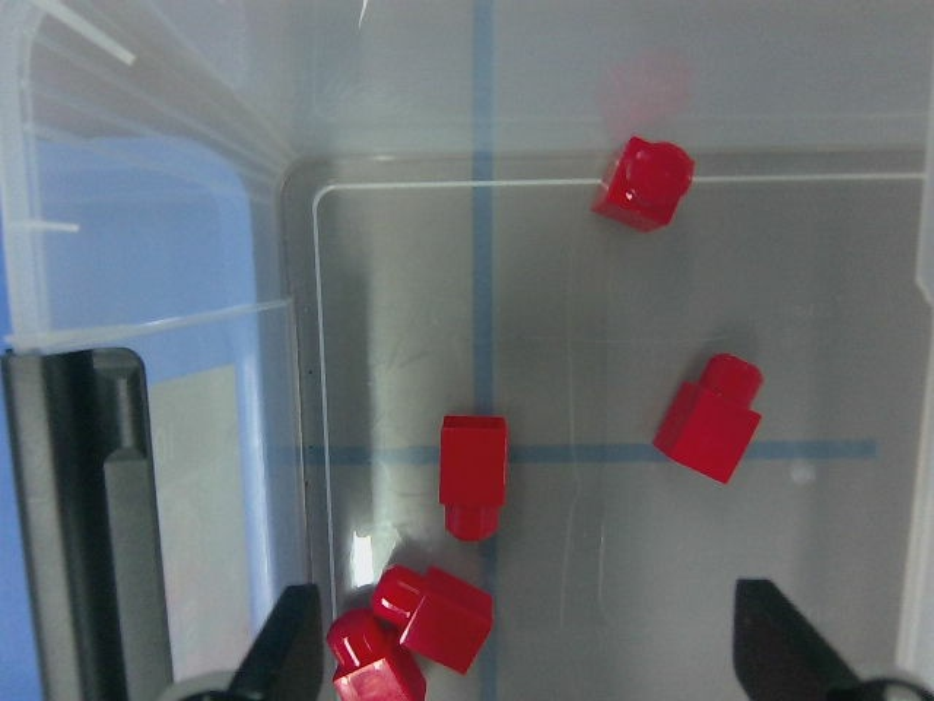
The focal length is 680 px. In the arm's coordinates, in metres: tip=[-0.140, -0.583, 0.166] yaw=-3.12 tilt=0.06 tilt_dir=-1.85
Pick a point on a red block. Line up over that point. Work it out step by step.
Red block: pixel (473, 469)
Where the gripper would land: (494, 457)
Offset right in the image ≈ -0.009 m
Offset up in the image ≈ -0.005 m
Image right, in the arm's axes = (cos(yaw), sin(yaw)) = (cos(-3.12), sin(-3.12)) = (-1.000, -0.022)
Image up, in the arm's axes = (-sin(yaw), cos(yaw)) = (0.022, -1.000)
Move = offset right · image right + offset up · image up = -0.009 · (-1.000, -0.022) + (-0.005) · (0.022, -1.000) = (0.009, 0.005) m
New position = tip + move = (-0.140, -0.583) + (0.009, 0.005) = (-0.131, -0.578) m
Length of the move = √(0.009² + 0.005²) = 0.010 m
Lined up before the move (within 0.02 m)? 0.010 < 0.02, so yes
